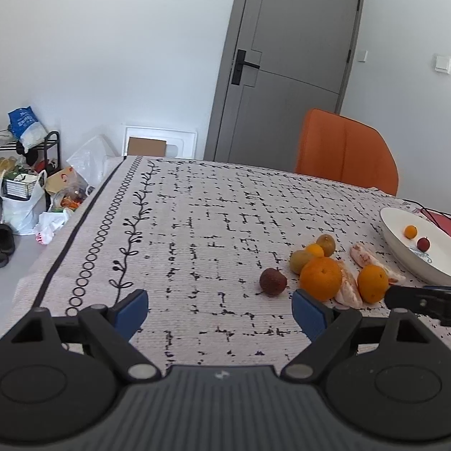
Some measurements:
Report the depth value at the small orange located at (320,276).
[1] 33.4 centimeters
[2] 22.4 centimeters
[3] 15.1 centimeters
[4] 10.2 centimeters
Answer: [2] 22.4 centimeters
check: width of the dark red fruit located at (273,282) < 1 centimeter?
[1] No
[2] Yes
Answer: [1] No
